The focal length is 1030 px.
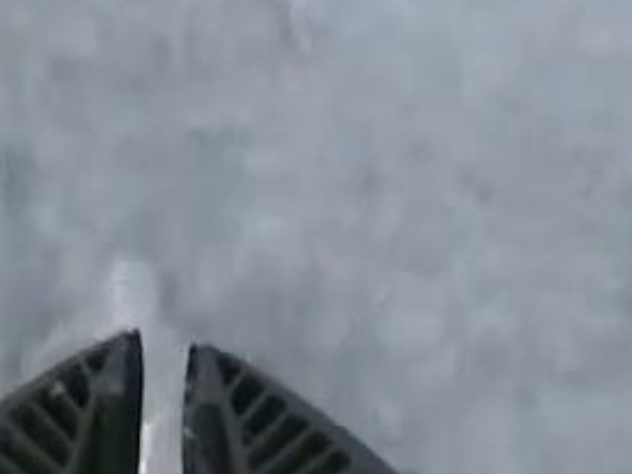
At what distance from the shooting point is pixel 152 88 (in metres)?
0.292

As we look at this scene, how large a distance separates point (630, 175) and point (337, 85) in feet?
0.376

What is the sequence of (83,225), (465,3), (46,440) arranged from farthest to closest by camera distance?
1. (465,3)
2. (83,225)
3. (46,440)

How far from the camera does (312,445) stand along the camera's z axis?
11.2 centimetres

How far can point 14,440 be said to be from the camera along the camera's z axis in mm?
107

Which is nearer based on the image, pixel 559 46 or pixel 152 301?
pixel 152 301

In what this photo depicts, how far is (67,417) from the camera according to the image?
0.116 m

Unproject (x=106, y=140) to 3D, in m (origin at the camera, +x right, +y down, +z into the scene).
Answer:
(-0.057, -0.026, 0.279)

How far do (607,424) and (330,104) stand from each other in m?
0.127

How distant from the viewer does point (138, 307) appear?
0.265 metres

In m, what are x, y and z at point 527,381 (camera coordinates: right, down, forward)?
(0.062, 0.042, 0.313)

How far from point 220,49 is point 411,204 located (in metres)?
0.075

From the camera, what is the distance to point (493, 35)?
1.203ft

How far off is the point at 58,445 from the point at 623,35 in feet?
1.118

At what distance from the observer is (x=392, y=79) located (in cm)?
33.7

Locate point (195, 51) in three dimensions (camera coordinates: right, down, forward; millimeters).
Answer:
(-36, -56, 305)

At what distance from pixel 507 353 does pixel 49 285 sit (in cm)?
13.8

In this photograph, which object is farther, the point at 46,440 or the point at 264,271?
the point at 264,271

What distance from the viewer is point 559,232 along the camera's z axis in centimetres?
34.3

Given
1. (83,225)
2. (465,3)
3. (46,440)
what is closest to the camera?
(46,440)

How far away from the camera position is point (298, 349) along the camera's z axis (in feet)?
0.927

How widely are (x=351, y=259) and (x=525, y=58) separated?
0.117 m
